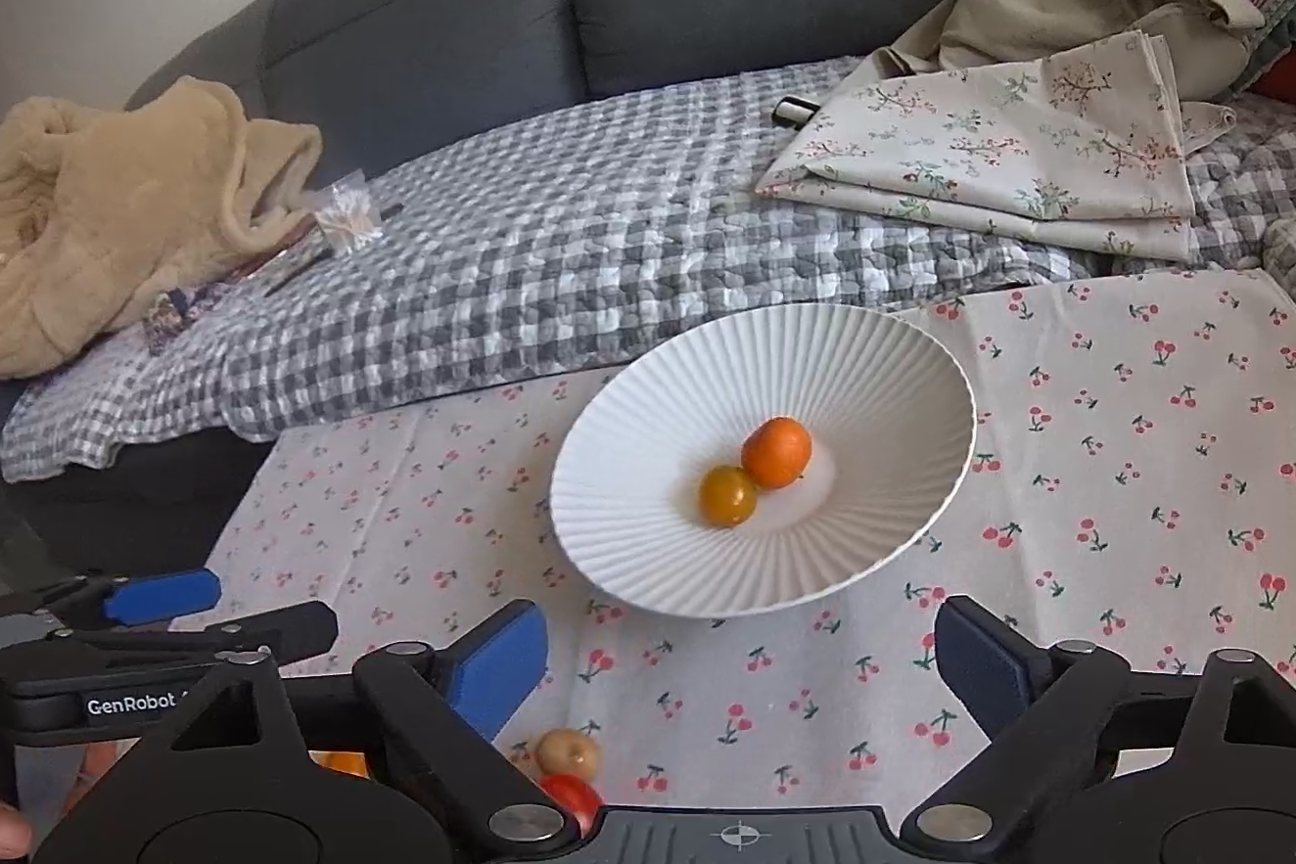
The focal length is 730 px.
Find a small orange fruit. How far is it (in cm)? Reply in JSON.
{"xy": [776, 452], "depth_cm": 35.7}
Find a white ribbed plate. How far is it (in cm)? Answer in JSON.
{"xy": [885, 404], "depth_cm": 37.4}
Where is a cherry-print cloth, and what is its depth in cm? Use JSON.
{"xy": [1179, 483], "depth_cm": 30.4}
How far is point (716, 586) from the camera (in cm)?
30.9
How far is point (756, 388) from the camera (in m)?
0.417
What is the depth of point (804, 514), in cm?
35.8
